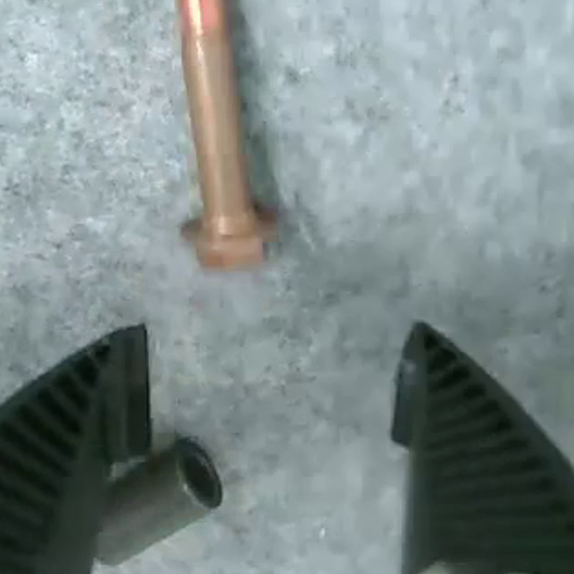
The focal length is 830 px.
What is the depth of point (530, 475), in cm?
9.4
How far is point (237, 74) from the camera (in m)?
0.165
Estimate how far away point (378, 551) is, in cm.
22.3
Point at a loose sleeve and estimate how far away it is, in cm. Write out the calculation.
Pixel: (162, 494)
Edge pixels: (126, 469), (173, 535)
Size in pixels = √((173 − 126)² + (535 − 469)²) = 81 px
Actual size ≈ 1.9 cm
Depth = focal length × actual size ÷ size in pixels = 830 × 1.9 ÷ 81 = 19.5 cm
